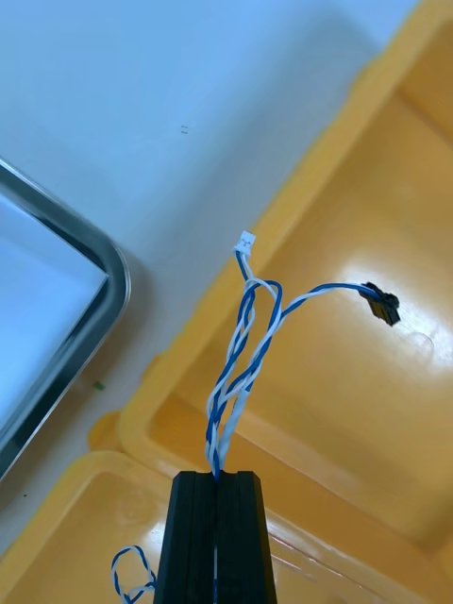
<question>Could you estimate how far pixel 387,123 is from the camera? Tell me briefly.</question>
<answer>Somewhere near 259 millimetres.</answer>
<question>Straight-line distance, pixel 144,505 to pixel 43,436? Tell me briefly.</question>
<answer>Looks like 98 millimetres.</answer>
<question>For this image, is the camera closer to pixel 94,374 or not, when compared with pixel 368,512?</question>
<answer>yes</answer>
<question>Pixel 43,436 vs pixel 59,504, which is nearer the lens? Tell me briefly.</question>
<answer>I'd say pixel 59,504.</answer>
